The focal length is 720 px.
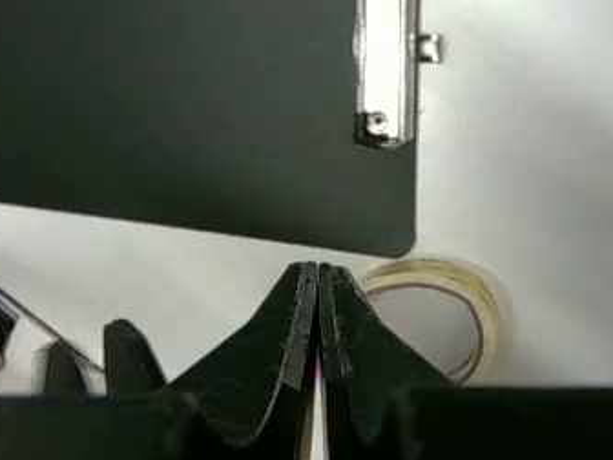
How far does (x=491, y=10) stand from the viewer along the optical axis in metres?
0.311

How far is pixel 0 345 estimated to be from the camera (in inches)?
20.31

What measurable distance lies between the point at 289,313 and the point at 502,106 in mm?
245

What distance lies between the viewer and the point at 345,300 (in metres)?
0.116

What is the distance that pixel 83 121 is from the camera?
418 mm

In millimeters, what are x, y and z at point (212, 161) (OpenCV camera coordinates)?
(-51, -38, 395)

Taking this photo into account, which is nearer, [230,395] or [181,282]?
[230,395]

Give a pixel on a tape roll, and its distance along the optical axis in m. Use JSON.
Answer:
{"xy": [488, 311], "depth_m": 0.350}

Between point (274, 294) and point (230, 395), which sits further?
point (274, 294)

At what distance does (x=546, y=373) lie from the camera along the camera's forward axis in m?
0.367

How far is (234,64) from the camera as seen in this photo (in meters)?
0.369

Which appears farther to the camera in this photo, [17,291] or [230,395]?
[17,291]

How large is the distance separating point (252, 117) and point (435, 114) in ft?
0.318

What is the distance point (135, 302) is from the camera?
1.492 feet

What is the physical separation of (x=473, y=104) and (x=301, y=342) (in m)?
0.256

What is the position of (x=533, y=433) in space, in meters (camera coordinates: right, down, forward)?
(0.010, 0.009, 0.033)

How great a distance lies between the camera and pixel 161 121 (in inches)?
15.66

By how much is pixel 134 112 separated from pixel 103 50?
0.038 m

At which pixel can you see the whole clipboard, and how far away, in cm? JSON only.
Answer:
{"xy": [159, 10], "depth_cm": 37.3}
